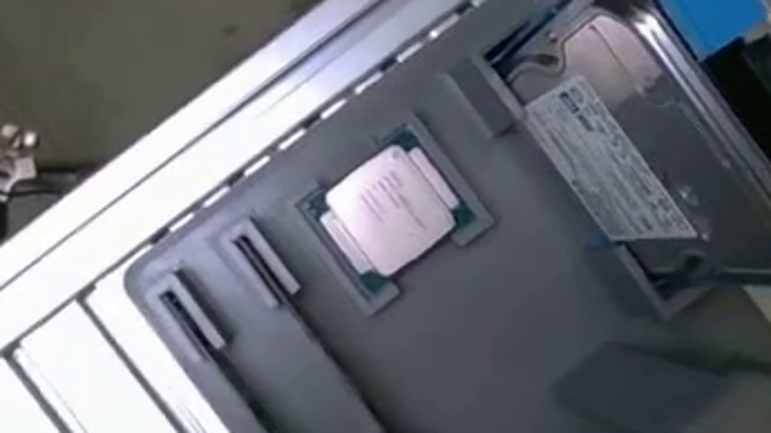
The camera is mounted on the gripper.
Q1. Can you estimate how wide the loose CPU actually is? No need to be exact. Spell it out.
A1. five centimetres

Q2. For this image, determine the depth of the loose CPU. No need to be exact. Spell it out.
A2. thirty-five centimetres

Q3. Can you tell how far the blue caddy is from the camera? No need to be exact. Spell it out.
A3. twenty-five centimetres

